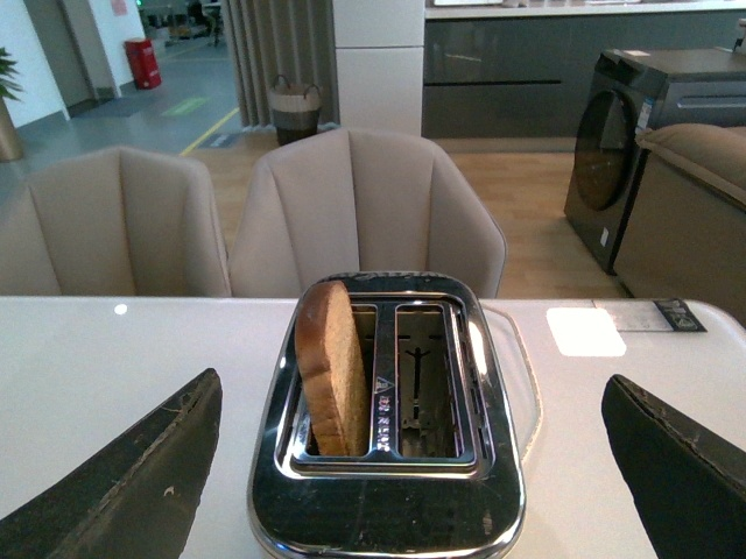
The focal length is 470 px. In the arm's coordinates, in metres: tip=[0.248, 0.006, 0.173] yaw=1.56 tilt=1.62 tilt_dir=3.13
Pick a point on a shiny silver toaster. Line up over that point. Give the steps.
Shiny silver toaster: pixel (388, 465)
Spot straight below the gripper: below the image
Offset right in the image ≈ -0.004 m
Offset up in the image ≈ 0.100 m
Image right, in the arm's axes = (cos(yaw), sin(yaw)) = (cos(1.56), sin(1.56)) = (0.011, 1.000)
Image up, in the arm's axes = (-sin(yaw), cos(yaw)) = (-1.000, 0.011)
Move = offset right × image right + offset up × image up = -0.004 × (0.011, 1.000) + 0.100 × (-1.000, 0.011) = (-0.100, -0.003) m
Goal = tip + move = (0.248, 0.006) + (-0.100, -0.003) = (0.148, 0.003) m
Length of the move = √((-0.100)² + (-0.003)²) = 0.100 m
Lined up to begin with (within 0.02 m)? 0.100 ≥ 0.02, so no
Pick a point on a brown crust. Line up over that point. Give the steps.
Brown crust: pixel (326, 370)
Spot straight below the gripper: below the image
Offset right in the image ≈ -0.038 m
Offset up in the image ≈ 0.138 m
Image right, in the arm's axes = (cos(yaw), sin(yaw)) = (cos(1.56), sin(1.56)) = (0.011, 1.000)
Image up, in the arm's axes = (-sin(yaw), cos(yaw)) = (-1.000, 0.011)
Move = offset right × image right + offset up × image up = -0.038 × (0.011, 1.000) + 0.138 × (-1.000, 0.011) = (-0.138, -0.036) m
Goal = tip + move = (0.248, 0.006) + (-0.138, -0.036) = (0.110, -0.030) m
Length of the move = √((-0.138)² + (-0.036)²) = 0.143 m
Lined up to begin with (within 0.02 m)? 0.143 ≥ 0.02, so no
